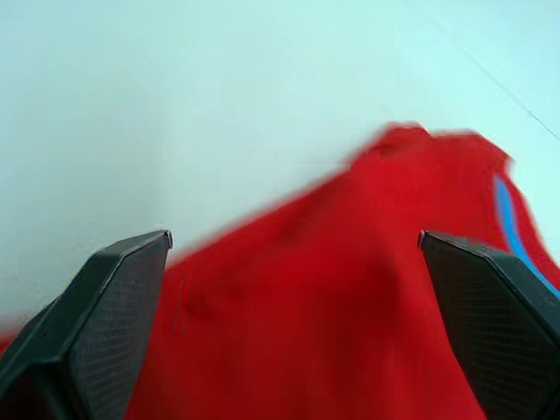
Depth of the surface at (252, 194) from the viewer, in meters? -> Estimated at 0.142 meters.
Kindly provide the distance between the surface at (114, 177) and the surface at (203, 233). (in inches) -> 1.6 inches
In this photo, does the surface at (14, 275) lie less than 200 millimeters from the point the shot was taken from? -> yes
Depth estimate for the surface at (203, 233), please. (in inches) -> 5.0 inches from the camera.
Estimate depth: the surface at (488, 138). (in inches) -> Somewhere near 8.9 inches.
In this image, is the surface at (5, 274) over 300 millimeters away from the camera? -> no
